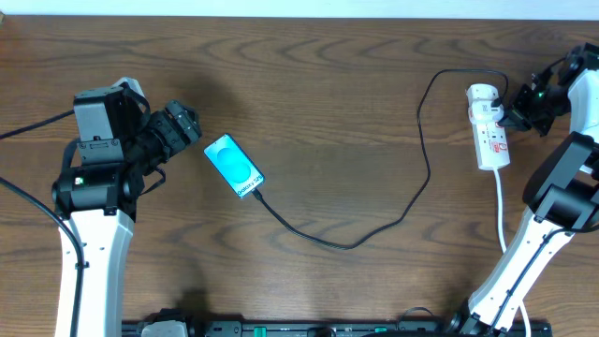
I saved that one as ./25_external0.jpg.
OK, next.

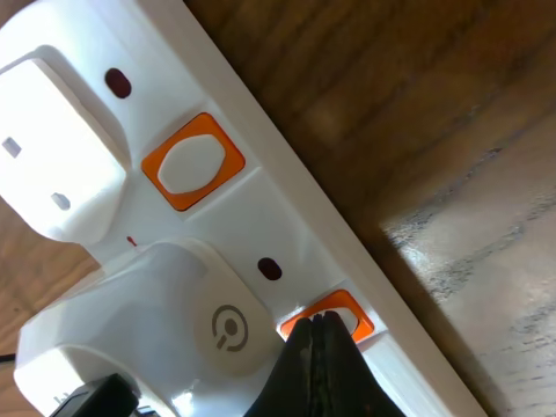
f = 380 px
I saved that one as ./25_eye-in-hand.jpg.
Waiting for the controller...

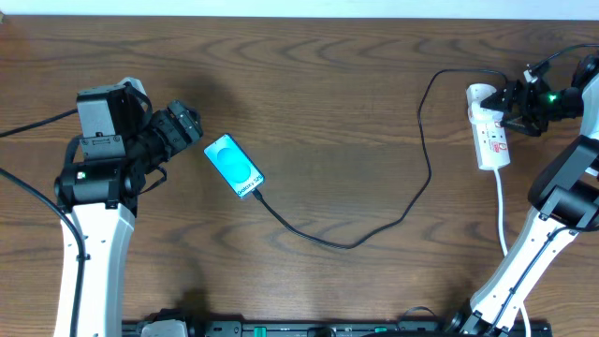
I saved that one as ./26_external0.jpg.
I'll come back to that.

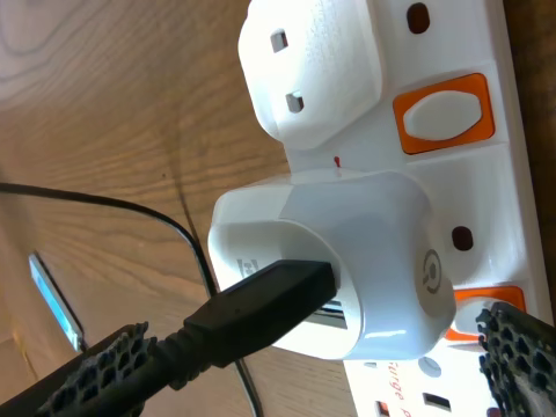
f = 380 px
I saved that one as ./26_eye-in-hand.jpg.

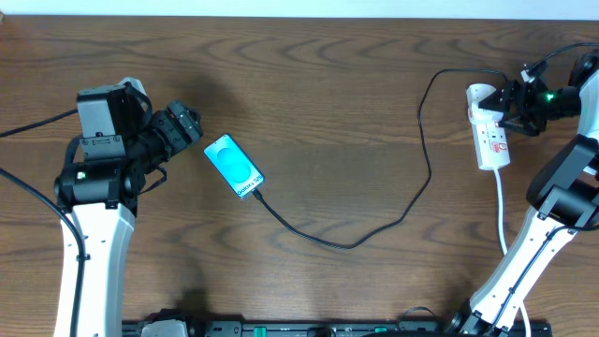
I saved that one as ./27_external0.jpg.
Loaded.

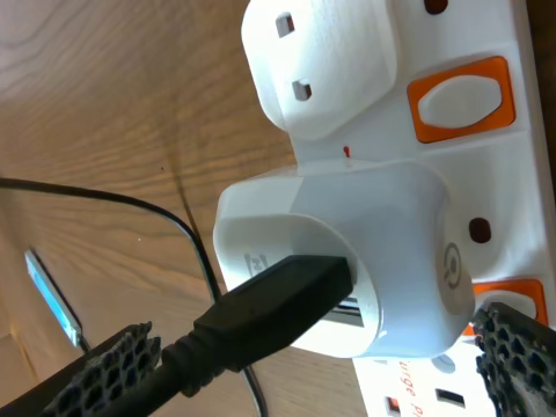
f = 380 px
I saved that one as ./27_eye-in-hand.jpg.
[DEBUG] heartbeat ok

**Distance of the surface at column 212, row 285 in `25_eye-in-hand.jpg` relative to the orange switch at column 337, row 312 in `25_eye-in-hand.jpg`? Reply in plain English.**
Roughly 3.5cm.

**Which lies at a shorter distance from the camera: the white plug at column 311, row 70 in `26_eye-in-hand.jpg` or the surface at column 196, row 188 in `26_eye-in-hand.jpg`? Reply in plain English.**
I'd say the white plug at column 311, row 70 in `26_eye-in-hand.jpg`.

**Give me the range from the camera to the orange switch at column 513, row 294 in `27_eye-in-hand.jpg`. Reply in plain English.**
That's 9.2cm.

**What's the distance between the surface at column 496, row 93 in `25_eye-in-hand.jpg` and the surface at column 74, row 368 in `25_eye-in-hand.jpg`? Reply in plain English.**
About 10.5cm, straight-line.

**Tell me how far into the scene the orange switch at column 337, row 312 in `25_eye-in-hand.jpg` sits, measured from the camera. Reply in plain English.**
That's 9.6cm.

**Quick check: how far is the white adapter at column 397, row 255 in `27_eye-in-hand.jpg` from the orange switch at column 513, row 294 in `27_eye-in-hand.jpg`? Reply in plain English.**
4.4cm or so.

